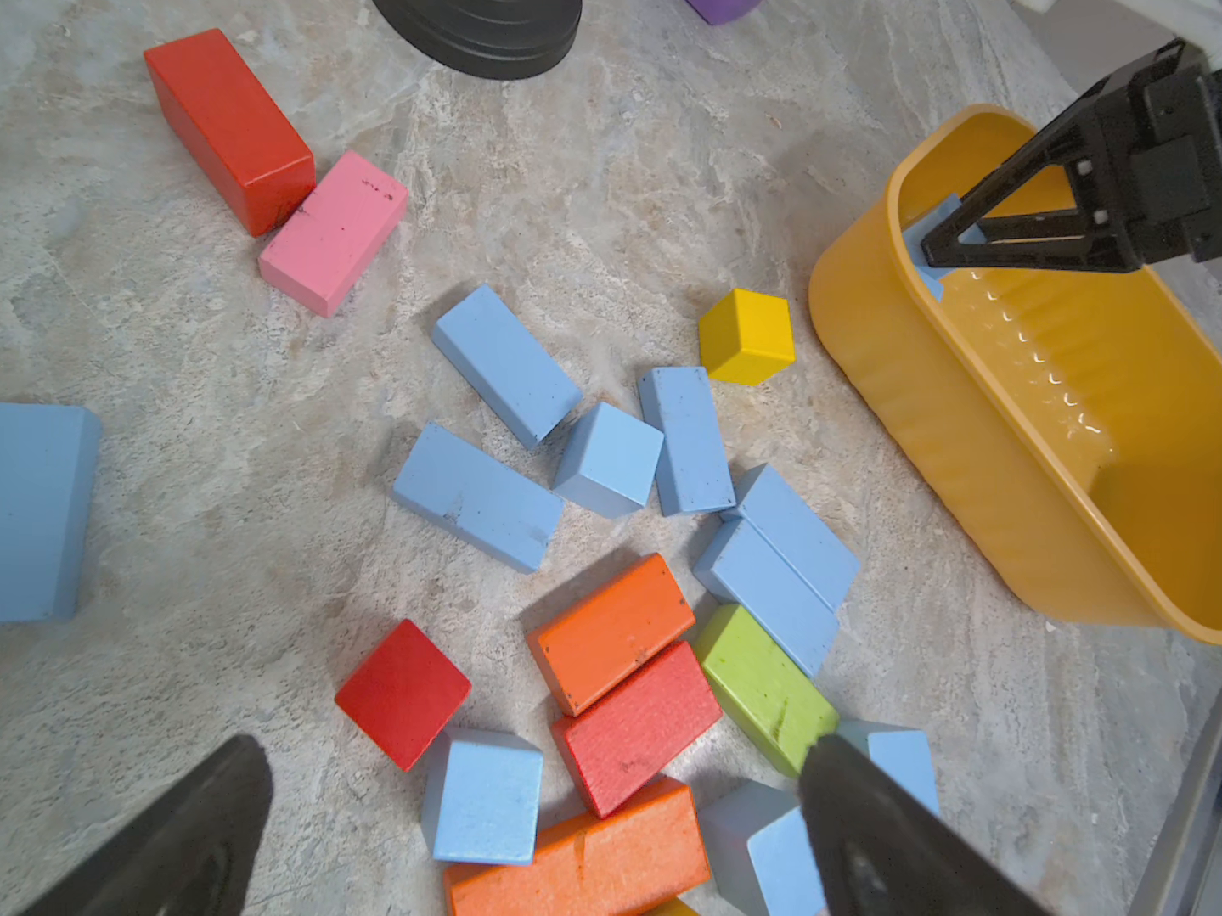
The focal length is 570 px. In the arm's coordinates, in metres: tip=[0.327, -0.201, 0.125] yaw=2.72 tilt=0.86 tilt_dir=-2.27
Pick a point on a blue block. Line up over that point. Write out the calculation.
Blue block: at (15, 531)
Where the gripper would land: (455, 708)
Offset right in the image ≈ -0.124 m
Offset up in the image ≈ 0.044 m
Image right, in the arm's axes = (cos(yaw), sin(yaw)) = (cos(2.72), sin(2.72)) = (-0.912, 0.409)
Image up, in the arm's axes = (-sin(yaw), cos(yaw)) = (-0.409, -0.912)
Move = offset right × image right + offset up × image up = -0.124 × (-0.912, 0.409) + 0.044 × (-0.409, -0.912) = (0.095, -0.091) m
Goal = tip + move = (0.327, -0.201) + (0.095, -0.091) = (0.422, -0.292) m
Length of the move = √(0.095² + (-0.091)²) = 0.132 m
Lined up before the move (within 0.02 m)? 0.132 ≥ 0.02, so no
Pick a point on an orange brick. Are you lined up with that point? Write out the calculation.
Orange brick: at (593, 645)
Where the gripper would land: (455, 708)
Offset right in the image ≈ 0.049 m
Offset up in the image ≈ 0.017 m
Image right, in the arm's axes = (cos(yaw), sin(yaw)) = (cos(2.72), sin(2.72)) = (-0.912, 0.409)
Image up, in the arm's axes = (-sin(yaw), cos(yaw)) = (-0.409, -0.912)
Move = offset right × image right + offset up × image up = 0.049 × (-0.912, 0.409) + 0.017 × (-0.409, -0.912) = (-0.052, 0.005) m
Goal = tip + move = (0.327, -0.201) + (-0.052, 0.005) = (0.275, -0.196) m
Length of the move = √((-0.052)² + 0.005²) = 0.052 m
Lined up (within 0.02 m)? 0.052 ≥ 0.02, so no
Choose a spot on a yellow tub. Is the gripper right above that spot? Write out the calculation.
Yellow tub: at (1051, 390)
Where the gripper would land: (455, 708)
Offset right in the image ≈ 0.347 m
Offset up in the image ≈ 0.150 m
Image right, in the arm's axes = (cos(yaw), sin(yaw)) = (cos(2.72), sin(2.72)) = (-0.912, 0.409)
Image up, in the arm's axes = (-sin(yaw), cos(yaw)) = (-0.409, -0.912)
Move = offset right × image right + offset up × image up = 0.347 × (-0.912, 0.409) + 0.150 × (-0.409, -0.912) = (-0.378, 0.005) m
Goal = tip + move = (0.327, -0.201) + (-0.378, 0.005) = (-0.051, -0.196) m
Length of the move = √((-0.378)² + 0.005²) = 0.378 m
Lined up (within 0.02 m)? 0.378 ≥ 0.02, so no
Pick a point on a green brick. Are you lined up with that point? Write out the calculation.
Green brick: at (768, 698)
Where the gripper would land: (455, 708)
Offset right in the image ≈ 0.122 m
Offset up in the image ≈ 0.000 m
Image right, in the arm's axes = (cos(yaw), sin(yaw)) = (cos(2.72), sin(2.72)) = (-0.912, 0.409)
Image up, in the arm's axes = (-sin(yaw), cos(yaw)) = (-0.409, -0.912)
Move = offset right × image right + offset up × image up = 0.122 × (-0.912, 0.409) + 0.000 × (-0.409, -0.912) = (-0.111, 0.050) m
Goal = tip + move = (0.327, -0.201) + (-0.111, 0.050) = (0.216, -0.151) m
Length of the move = √((-0.111)² + 0.050²) = 0.122 m
Lined up (within 0.02 m)? 0.122 ≥ 0.02, so no
